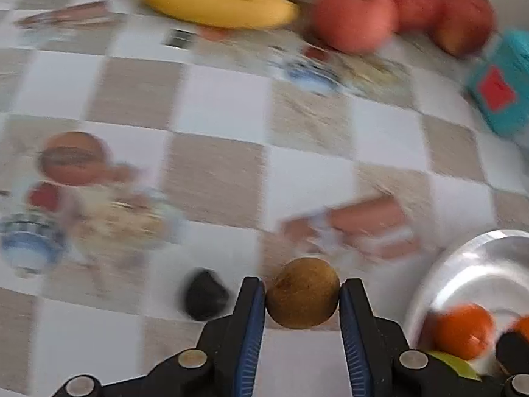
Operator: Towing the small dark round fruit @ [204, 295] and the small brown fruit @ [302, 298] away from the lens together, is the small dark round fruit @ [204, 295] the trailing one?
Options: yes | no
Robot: no
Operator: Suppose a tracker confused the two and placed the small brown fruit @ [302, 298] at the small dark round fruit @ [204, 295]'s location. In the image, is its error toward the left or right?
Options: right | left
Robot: left
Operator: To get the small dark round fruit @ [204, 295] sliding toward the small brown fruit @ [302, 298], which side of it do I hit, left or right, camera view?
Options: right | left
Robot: left
